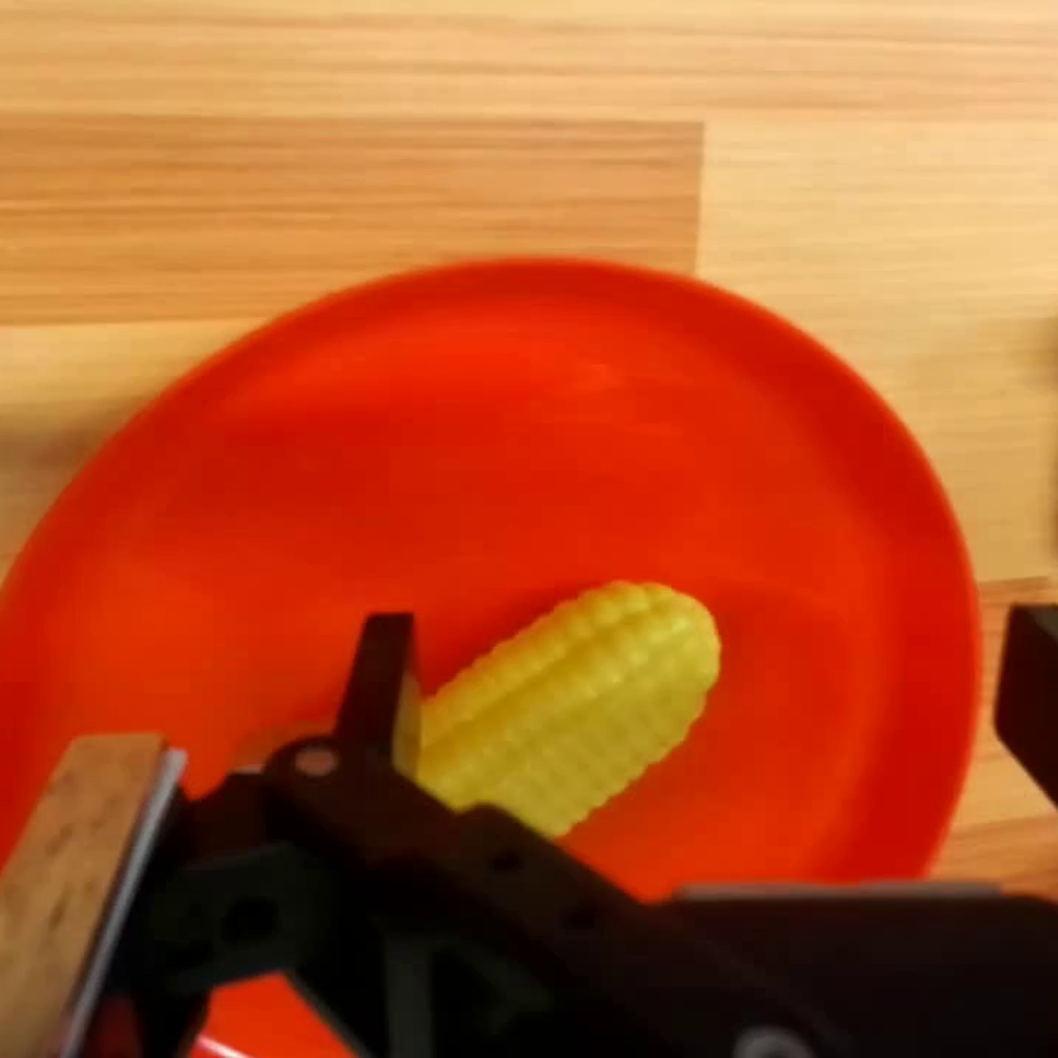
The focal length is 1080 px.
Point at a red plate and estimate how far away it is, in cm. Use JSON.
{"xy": [473, 443], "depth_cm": 19.6}
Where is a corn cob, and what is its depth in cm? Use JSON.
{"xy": [570, 709], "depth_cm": 19.8}
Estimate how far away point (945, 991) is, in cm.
8.4
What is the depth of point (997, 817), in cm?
26.2
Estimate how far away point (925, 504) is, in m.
0.212
